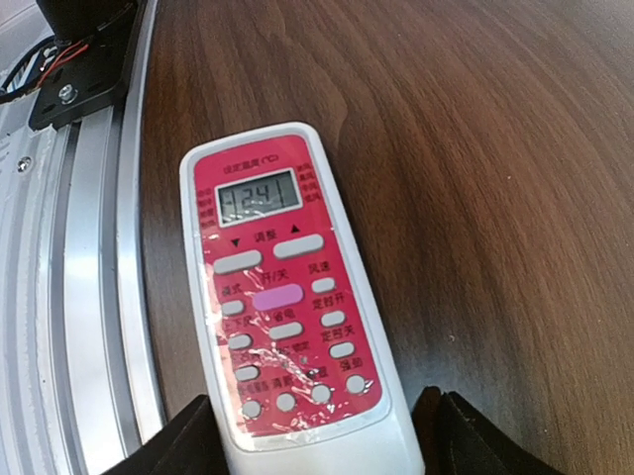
Of pixel (330, 405) and pixel (232, 72), the more remote from the camera is pixel (232, 72).
The estimated distance from pixel (217, 137) to pixel (330, 405) is 117 millimeters.
Checking pixel (76, 71) against pixel (531, 377), the farther from the camera turns out to be pixel (76, 71).
Going straight from pixel (410, 124) to pixel (99, 344) covers 158 millimeters.
The estimated distance from pixel (76, 71) to pixel (232, 72) is 104 millimeters.
